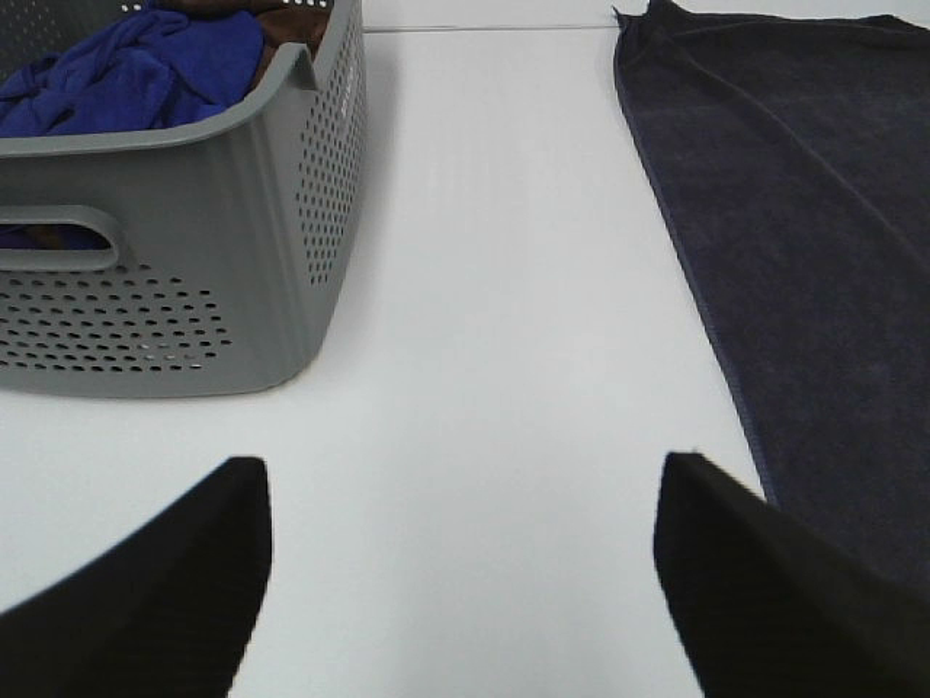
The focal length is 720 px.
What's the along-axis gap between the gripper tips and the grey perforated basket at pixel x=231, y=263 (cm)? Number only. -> 22.0
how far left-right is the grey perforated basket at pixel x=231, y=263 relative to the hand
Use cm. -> left by 10.4
